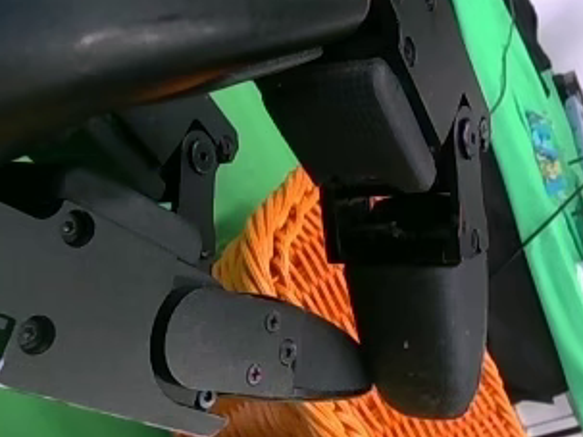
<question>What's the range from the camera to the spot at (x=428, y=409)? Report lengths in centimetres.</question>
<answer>16.3</answer>
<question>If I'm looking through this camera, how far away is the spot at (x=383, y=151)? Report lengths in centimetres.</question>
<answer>12.0</answer>
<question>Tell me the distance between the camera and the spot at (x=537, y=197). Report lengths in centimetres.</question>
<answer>88.3</answer>
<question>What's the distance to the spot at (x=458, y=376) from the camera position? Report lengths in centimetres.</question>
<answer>15.8</answer>
